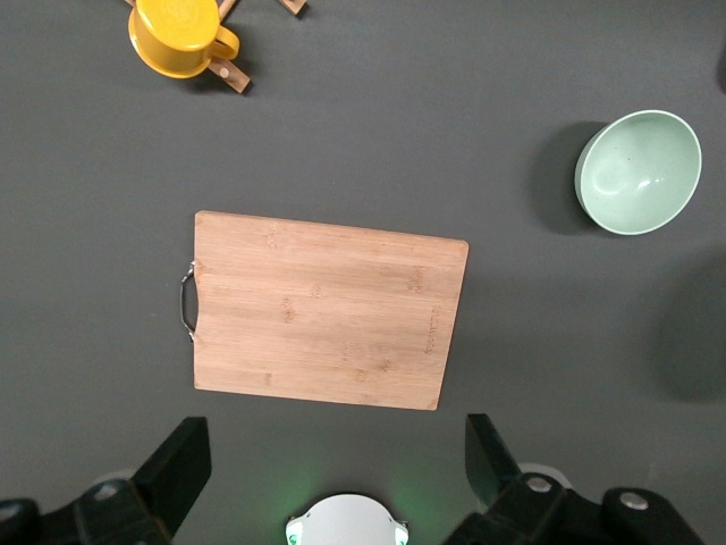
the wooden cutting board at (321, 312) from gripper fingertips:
15.7 in
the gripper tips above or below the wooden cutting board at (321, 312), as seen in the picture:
below
